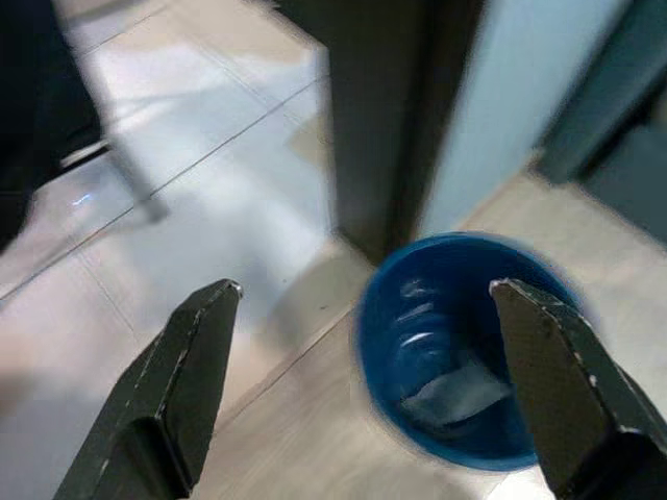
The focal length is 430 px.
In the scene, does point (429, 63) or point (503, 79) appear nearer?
point (429, 63)

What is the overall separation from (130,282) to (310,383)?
16.95 inches

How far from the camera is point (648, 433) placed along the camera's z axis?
64 millimetres

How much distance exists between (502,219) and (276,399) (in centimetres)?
61.5

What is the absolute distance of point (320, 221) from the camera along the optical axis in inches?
36.91

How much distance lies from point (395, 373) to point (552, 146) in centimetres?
56.9

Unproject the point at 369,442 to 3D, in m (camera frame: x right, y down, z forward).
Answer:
(0.059, 0.346, 0.756)

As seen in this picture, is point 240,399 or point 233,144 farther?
point 233,144

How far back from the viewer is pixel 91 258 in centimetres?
90.2

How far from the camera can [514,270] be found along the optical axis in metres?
0.60

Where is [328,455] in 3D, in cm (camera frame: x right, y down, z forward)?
(-1.4, 36.5, 74.4)

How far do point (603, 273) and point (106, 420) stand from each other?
3.363 ft

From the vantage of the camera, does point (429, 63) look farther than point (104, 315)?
No

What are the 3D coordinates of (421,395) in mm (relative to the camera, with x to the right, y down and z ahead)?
(153, 263, 761)

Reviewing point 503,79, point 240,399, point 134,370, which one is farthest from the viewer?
point 240,399

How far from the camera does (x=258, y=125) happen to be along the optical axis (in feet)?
3.46

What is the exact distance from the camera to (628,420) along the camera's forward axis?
0.213 ft

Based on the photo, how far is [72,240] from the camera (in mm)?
922

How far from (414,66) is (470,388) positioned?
0.58 metres

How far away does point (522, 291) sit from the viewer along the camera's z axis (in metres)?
0.10

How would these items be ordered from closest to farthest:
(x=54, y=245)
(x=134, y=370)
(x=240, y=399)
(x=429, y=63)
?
(x=134, y=370), (x=429, y=63), (x=240, y=399), (x=54, y=245)

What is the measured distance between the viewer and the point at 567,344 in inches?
3.04

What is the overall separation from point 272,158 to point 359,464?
681 mm
